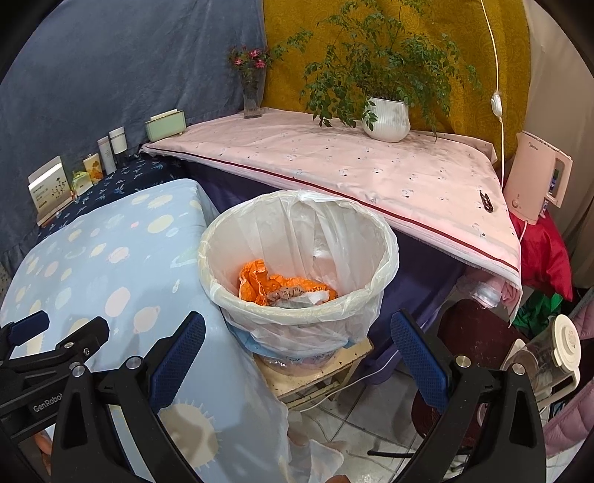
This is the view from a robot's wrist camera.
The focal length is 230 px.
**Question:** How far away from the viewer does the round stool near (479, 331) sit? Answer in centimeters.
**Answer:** 44.3

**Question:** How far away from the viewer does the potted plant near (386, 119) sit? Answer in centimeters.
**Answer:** 56.7

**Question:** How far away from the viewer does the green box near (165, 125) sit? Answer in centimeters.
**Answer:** 80.0

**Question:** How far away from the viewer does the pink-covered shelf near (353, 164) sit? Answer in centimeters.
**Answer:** 45.1

